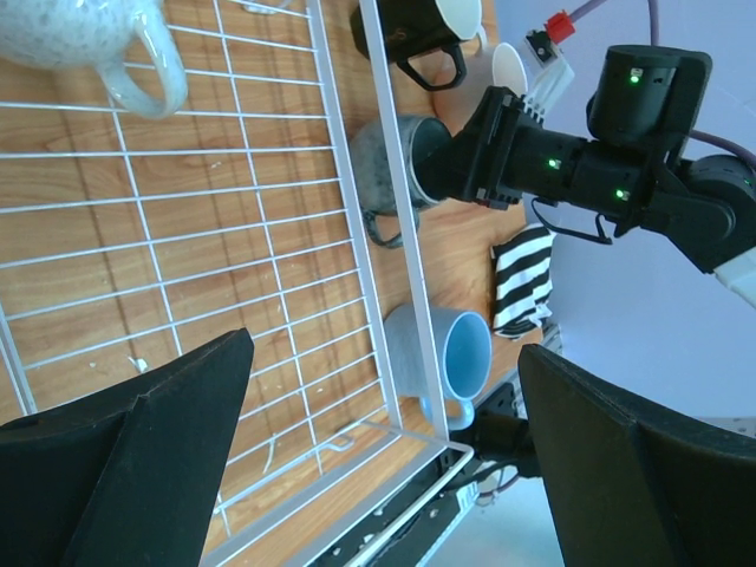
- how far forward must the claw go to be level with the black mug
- 36.7 cm
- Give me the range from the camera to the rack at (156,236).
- 32.5 cm
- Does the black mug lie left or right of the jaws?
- right
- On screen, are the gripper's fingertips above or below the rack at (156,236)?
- below
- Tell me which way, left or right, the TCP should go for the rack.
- left
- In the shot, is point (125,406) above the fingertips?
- no
